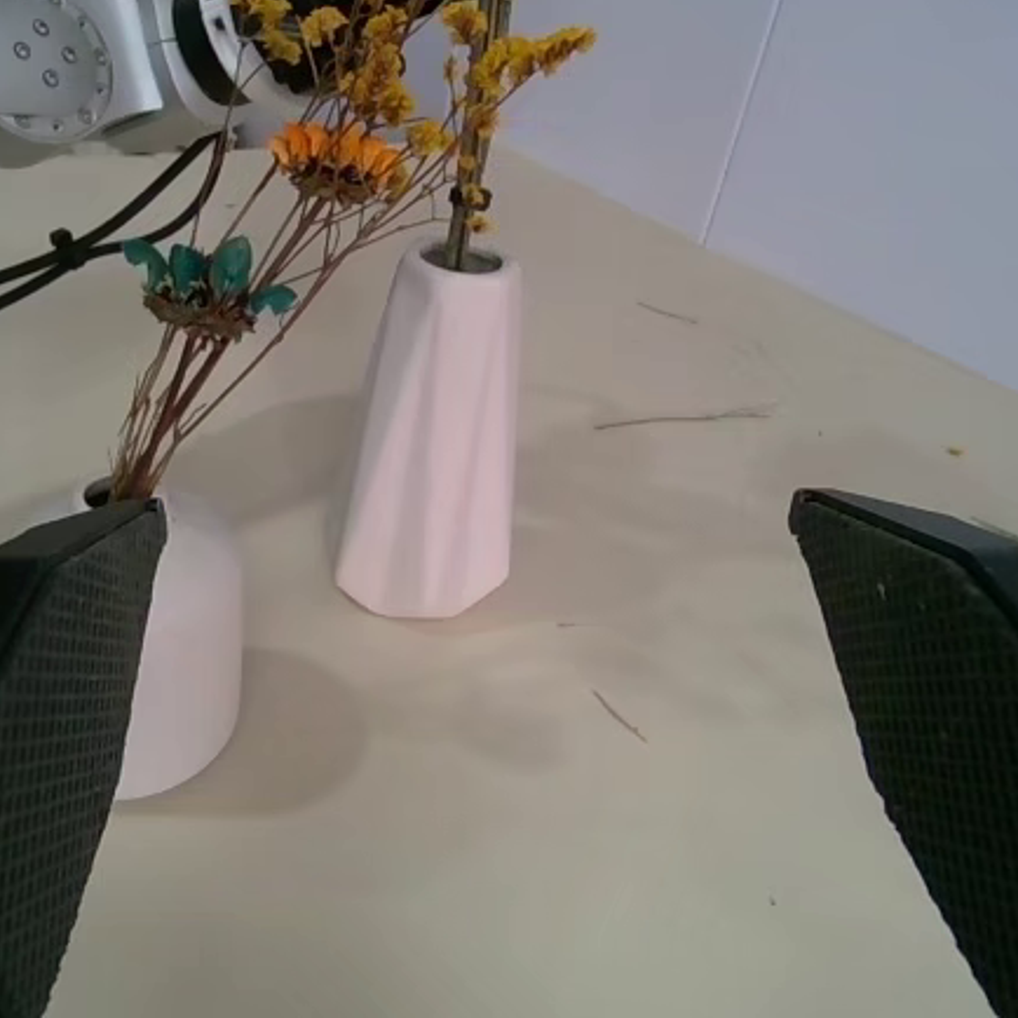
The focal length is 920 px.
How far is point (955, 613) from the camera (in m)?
0.07
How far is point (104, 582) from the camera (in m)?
0.09
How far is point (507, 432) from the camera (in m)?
0.35
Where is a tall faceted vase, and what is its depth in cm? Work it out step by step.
Pixel: (428, 503)
Edges: (362, 424), (514, 436)
Size in the image = √((514 − 362)² + (436 − 424)²) = 152 px
Real size ≈ 5.8 cm
Depth = focal length × real size ÷ size in the image = 920 × 5.8 ÷ 152 = 35.1 cm
